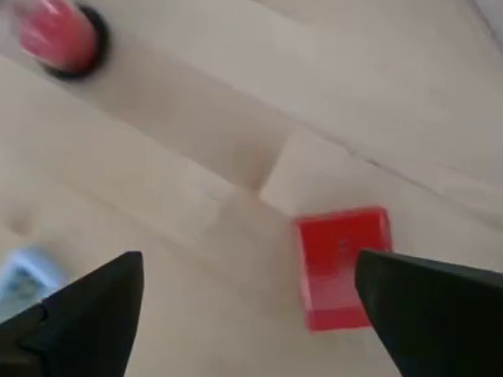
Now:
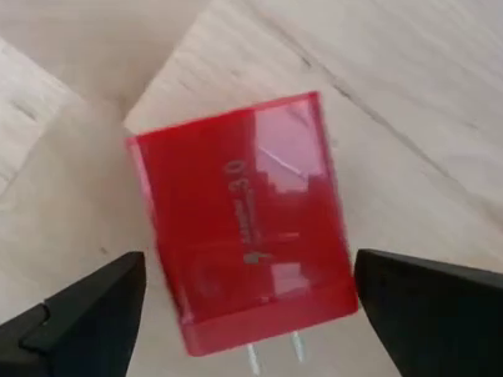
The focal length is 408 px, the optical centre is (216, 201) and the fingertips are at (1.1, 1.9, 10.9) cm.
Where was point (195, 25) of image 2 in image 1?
[287, 144]
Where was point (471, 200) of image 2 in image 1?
[470, 213]
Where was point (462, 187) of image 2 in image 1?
[461, 206]
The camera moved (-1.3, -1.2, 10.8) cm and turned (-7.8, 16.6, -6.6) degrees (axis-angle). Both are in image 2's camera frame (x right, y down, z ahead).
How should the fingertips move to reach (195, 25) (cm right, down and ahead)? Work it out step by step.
Match in image 1: (287, 144)
Lens distortion: small
Corrected for the turn = (287, 144) rotated by (7.8, -16.6, 6.6) degrees = (178, 88)
Parallax in y = 88 − 25 = 63 px
Pixels from centre = 88 − 201 = -113 px
Depth = (focal length × move down − pixels from centre × move ahead) / parallax = (408 × (-1.2) − (-113) × 10.8) / 63 = (-489.6 − (-1220.4)) / 63 = 730.8 / 63 = 11.6 cm
Right of the camera = (x − centre x) × depth / focal length = (195 − 216) × 11.6 / 408 = -0.6 cm
Down from the camera = (y − centre y) × depth / focal length = (25 − 201) × 11.6 / 408 = -5.0 cm
From the fingertips = (right, down, depth) − fingertips = (-0.6, -5.0, 11.6) − (1.1, 1.9, 10.9) = (-1.7, -6.9, 0.7) cm
Is that point where the fingertips would close? no
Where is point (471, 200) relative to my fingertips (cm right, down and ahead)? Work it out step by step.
Match in image 1: (470, 213)
Lens distortion: small
Corrected for the turn = (470, 213) rotated by (7.8, -16.6, 6.6) degrees = (328, 178)
Parallax in x = 328 − 471 = -143 px
Pixels from centre = 328 − 216 = 112 px
Depth = (focal length × move right − pixels from centre × move ahead) / parallax = (408 × (-1.3) − 112 × 10.8) / (-143) = (-530.4 − 1209.6) / (-143) = -1740 / (-143) = 12.2 cm
Right of the camera = (x − centre x) × depth / focal length = (471 − 216) × 12.2 / 408 = 7.6 cm
Down from the camera = (y − centre y) × depth / focal length = (200 − 201) × 12.2 / 408 = 0.0 cm
From the fingertips = (right, down, depth) − fingertips = (7.6, 0.0, 12.2) − (1.1, 1.9, 10.9) = (6.5, -1.9, 1.3) cm
Is that point where the fingertips would close? no
